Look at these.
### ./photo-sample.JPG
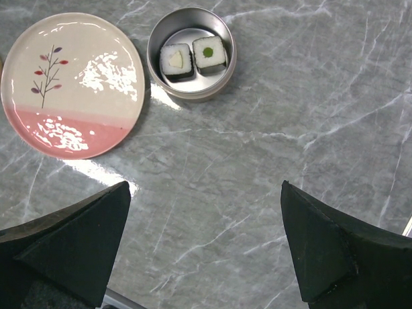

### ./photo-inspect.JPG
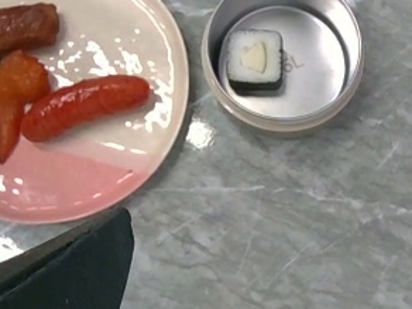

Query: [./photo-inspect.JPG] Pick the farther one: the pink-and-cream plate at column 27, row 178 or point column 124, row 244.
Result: The pink-and-cream plate at column 27, row 178
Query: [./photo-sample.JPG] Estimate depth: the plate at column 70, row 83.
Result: ~384 mm
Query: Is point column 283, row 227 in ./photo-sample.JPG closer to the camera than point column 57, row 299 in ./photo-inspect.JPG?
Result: No
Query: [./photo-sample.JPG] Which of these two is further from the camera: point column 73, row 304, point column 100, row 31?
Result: Point column 100, row 31
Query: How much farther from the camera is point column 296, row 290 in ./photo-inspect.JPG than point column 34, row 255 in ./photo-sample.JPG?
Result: 335 mm
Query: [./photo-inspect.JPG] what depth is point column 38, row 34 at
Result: ~432 mm
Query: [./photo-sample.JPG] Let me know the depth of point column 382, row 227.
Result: ~374 mm
